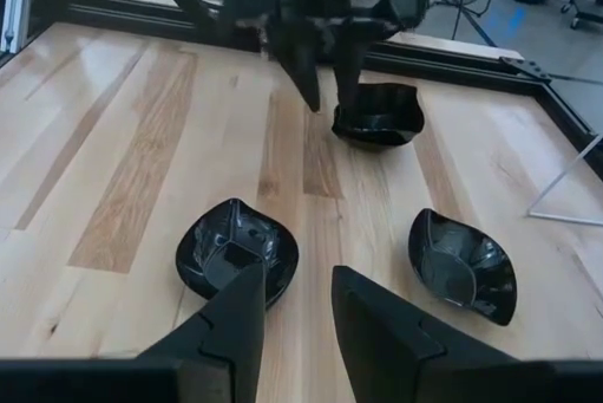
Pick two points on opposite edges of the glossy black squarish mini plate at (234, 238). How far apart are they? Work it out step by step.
Real size ≈ 8.5 cm
Edges: (188, 229), (287, 286)
Size in the image = √((287 - 188)² + (286 - 229)²) = 114 px
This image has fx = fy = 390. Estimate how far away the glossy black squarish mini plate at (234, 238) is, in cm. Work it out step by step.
Distance = focal length × real size / size in the image = 390 × 8.5 / 114 = 29.1 cm
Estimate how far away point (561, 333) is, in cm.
29.8
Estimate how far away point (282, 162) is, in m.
0.399
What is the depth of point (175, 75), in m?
0.492
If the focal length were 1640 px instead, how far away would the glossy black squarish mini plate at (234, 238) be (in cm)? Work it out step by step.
Distance = focal length × real size / size in the image = 1640 × 8.5 / 114 = 122.3 cm
